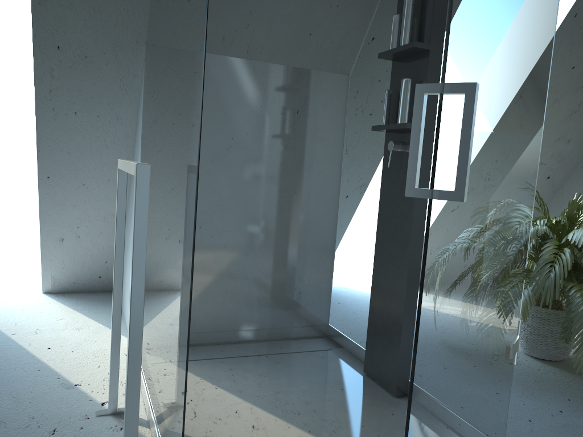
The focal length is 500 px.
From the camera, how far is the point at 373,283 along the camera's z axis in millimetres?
2184

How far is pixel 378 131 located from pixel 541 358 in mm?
1476

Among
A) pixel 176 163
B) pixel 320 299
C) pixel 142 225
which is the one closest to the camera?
pixel 142 225

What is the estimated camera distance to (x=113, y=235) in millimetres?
2912

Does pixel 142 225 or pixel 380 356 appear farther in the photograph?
pixel 380 356

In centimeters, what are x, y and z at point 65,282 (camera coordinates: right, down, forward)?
(-137, 39, 308)

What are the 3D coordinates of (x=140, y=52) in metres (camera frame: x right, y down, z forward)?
(-0.66, -0.73, 2.21)

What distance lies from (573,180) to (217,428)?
3.15m

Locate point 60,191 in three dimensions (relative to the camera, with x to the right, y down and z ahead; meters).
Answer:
(-1.19, -0.14, 2.60)

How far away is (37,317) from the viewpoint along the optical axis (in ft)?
8.64

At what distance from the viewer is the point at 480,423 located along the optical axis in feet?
3.78

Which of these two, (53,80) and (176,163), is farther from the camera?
(53,80)

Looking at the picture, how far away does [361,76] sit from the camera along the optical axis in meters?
2.46

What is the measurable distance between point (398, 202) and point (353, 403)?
31.6 inches

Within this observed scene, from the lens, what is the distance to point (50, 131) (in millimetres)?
2356

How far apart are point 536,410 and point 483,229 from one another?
1420mm

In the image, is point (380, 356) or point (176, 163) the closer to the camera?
point (176, 163)

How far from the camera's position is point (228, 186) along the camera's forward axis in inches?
94.6

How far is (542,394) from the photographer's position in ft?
7.06

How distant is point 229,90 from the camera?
92.4 inches

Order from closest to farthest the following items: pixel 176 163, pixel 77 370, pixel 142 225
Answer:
1. pixel 142 225
2. pixel 176 163
3. pixel 77 370

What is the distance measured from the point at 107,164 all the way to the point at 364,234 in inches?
52.7

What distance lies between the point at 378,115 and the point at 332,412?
1.29 meters
